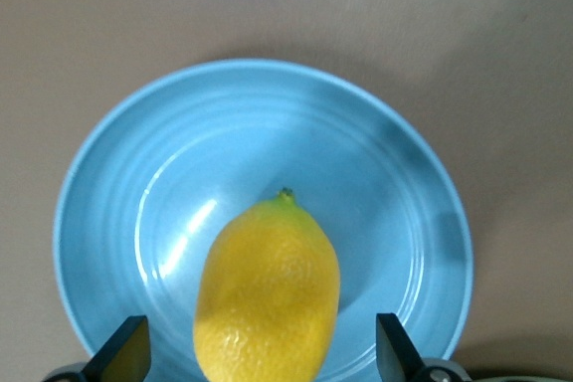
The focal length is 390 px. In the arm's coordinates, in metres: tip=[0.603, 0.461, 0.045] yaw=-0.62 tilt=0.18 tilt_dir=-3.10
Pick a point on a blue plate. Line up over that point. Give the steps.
Blue plate: pixel (106, 199)
Going straight down, the gripper lands at: (263, 319)
Offset right in the picture ≈ -0.081 m
Offset up in the picture ≈ 0.045 m
Picture right, in the arm's axes = (cos(yaw), sin(yaw)) = (cos(-0.62), sin(-0.62)) = (0.814, -0.581)
Picture up, in the arm's axes = (-sin(yaw), cos(yaw)) = (0.581, 0.814)
Move = offset right × picture right + offset up × picture up = -0.081 × (0.814, -0.581) + 0.045 × (0.581, 0.814) = (-0.040, 0.084) m
New position = tip + move = (0.603, 0.461) + (-0.040, 0.084) = (0.563, 0.545) m
Length of the move = √((-0.040)² + 0.084²) = 0.093 m
Lined up to begin with (within 0.02 m)? 0.093 ≥ 0.02, so no
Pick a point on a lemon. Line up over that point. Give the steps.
Lemon: pixel (268, 300)
Going straight down, the gripper lands at: (263, 319)
Offset right in the picture ≈ 0.005 m
Offset up in the picture ≈ 0.020 m
Picture right, in the arm's axes = (cos(yaw), sin(yaw)) = (cos(-0.62), sin(-0.62)) = (0.814, -0.581)
Picture up, in the arm's axes = (-sin(yaw), cos(yaw)) = (0.581, 0.814)
Move = offset right × picture right + offset up × picture up = 0.005 × (0.814, -0.581) + 0.020 × (0.581, 0.814) = (0.016, 0.013) m
New position = tip + move = (0.603, 0.461) + (0.016, 0.013) = (0.619, 0.474) m
Length of the move = √(0.016² + 0.013²) = 0.021 m
Lined up to begin with (within 0.02 m)? 0.021 ≥ 0.02, so no
